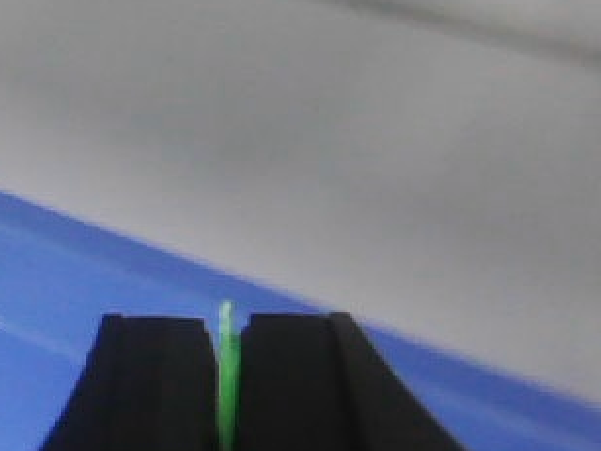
The depth of point (245, 371) is 103mm.
The camera depth at point (431, 255) is 300mm.
Of the two, point (496, 67) and point (513, 436), the farther is point (496, 67).
The distance between the lens and point (12, 57) is 378mm.
Seen from the camera, point (558, 69) lies at a depth of 380mm.
